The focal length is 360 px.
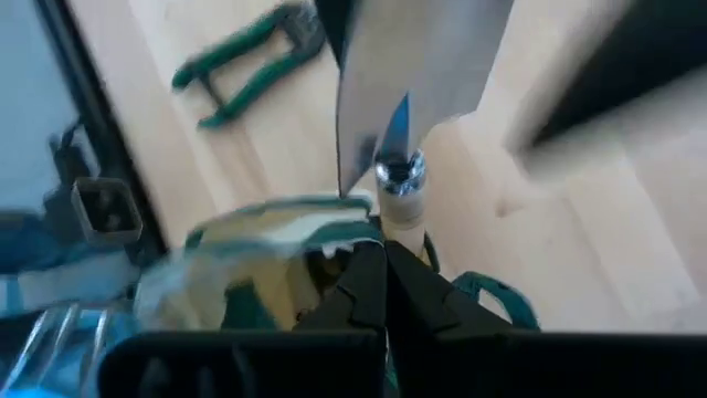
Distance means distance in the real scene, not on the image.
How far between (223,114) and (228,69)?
0.116 ft

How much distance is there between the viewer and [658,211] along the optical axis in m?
0.241

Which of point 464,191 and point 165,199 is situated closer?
point 464,191

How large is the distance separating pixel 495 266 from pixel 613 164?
0.108 meters

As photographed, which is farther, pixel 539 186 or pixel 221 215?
pixel 221 215

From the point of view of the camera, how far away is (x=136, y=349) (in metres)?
0.034

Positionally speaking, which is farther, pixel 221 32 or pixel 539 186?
pixel 221 32

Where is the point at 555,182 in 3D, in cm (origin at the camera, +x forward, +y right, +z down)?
(24.9, 14.2, -1.0)

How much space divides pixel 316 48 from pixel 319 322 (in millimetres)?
249

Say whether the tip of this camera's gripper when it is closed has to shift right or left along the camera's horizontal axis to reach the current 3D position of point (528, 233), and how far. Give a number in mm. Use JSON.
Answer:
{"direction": "right", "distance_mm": 113}

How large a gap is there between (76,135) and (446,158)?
0.297 metres

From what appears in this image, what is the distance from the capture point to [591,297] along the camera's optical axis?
0.243 metres

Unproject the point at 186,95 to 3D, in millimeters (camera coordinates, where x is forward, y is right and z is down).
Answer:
(284, -132, -80)

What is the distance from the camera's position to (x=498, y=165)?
0.832 feet

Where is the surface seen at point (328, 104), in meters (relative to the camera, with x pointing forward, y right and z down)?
(0.269, -0.017, -0.069)

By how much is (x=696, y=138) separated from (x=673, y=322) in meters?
0.124

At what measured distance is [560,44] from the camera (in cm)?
25.2

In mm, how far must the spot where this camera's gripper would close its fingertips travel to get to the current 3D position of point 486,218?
167

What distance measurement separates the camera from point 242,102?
27.2 cm

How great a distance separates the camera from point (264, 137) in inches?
10.81

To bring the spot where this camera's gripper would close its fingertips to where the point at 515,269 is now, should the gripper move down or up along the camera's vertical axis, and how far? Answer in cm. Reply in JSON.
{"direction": "down", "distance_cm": 3.2}

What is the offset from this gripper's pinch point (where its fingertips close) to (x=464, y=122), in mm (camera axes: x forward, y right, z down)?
(148, 71, -72)

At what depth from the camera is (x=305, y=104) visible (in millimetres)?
272

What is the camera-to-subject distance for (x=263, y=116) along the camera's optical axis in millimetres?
275

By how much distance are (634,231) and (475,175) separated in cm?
11.3
